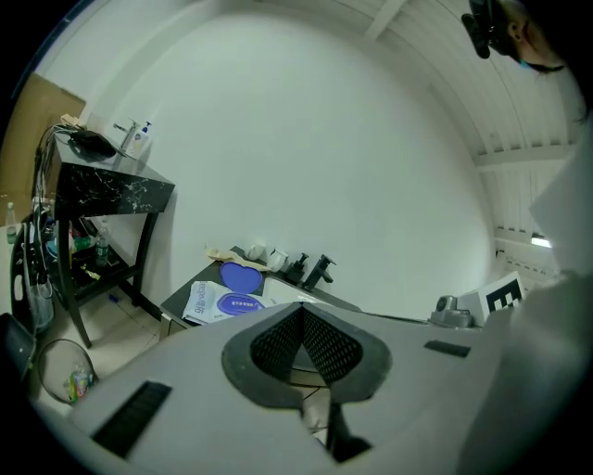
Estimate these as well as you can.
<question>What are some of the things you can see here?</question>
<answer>A black sink stand, a faucet, a wipes-like packet, bottles, a waste basket and a gripper</answer>
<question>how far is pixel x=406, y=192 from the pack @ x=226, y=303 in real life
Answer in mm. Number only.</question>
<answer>968</answer>
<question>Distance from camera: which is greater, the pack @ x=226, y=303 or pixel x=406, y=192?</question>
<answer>pixel x=406, y=192</answer>
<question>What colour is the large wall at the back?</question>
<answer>White</answer>
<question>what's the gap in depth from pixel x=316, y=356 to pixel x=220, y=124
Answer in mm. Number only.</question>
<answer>428</answer>
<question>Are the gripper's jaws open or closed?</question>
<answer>The jaws look open, with a gap between them towards the near end.</answer>
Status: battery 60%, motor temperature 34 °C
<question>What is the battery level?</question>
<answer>60%</answer>
